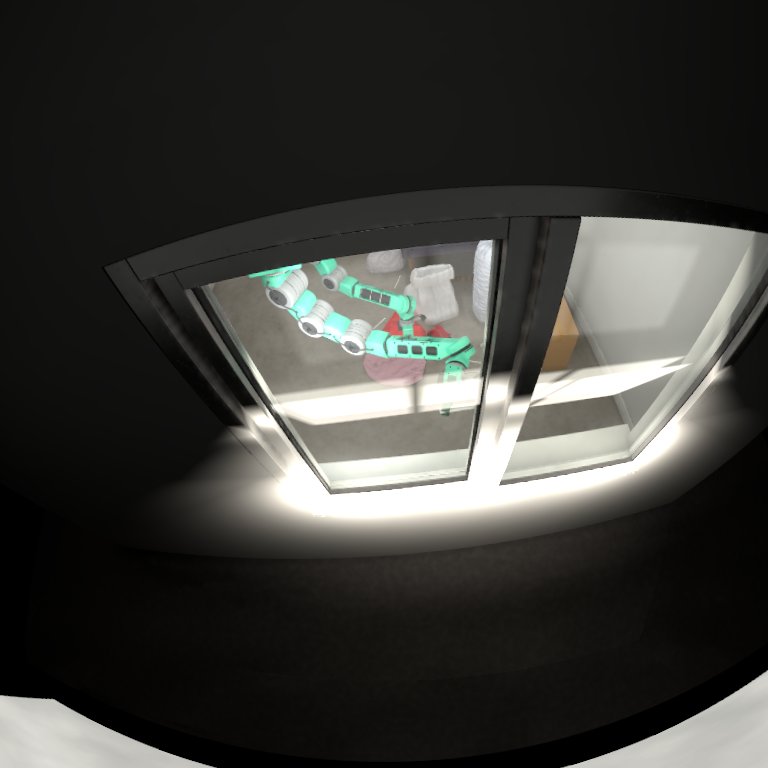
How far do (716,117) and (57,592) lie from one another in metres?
4.336

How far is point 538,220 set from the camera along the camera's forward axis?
1.526 ft

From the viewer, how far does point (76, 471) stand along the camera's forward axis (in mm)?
1071

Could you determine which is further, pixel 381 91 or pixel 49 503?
pixel 49 503

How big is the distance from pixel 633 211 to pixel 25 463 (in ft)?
6.649

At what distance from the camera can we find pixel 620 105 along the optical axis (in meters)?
0.295

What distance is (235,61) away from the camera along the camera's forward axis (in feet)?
0.856

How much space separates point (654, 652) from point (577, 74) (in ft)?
9.015

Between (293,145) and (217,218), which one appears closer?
(293,145)

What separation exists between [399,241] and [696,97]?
469mm

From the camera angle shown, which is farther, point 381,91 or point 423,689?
point 423,689

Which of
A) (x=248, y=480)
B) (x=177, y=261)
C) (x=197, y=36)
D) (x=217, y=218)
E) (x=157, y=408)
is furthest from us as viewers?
(x=248, y=480)

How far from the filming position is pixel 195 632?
76.00 inches

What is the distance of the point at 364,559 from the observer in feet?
7.119

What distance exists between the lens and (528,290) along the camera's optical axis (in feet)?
1.878

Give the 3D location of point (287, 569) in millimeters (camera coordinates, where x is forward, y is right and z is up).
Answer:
(2173, -619, -1189)

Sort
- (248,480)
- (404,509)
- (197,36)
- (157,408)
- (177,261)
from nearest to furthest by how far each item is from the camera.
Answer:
(197,36), (177,261), (157,408), (248,480), (404,509)

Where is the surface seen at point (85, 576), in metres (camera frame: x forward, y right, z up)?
(2.163, -2.483, -1.602)

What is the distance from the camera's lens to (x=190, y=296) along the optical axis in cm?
54.4

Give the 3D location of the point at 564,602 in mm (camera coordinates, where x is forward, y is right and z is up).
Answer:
(1825, 1081, -1308)

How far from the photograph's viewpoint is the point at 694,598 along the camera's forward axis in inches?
63.08

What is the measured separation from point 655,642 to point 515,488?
1.727 metres

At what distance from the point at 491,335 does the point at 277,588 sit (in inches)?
85.50
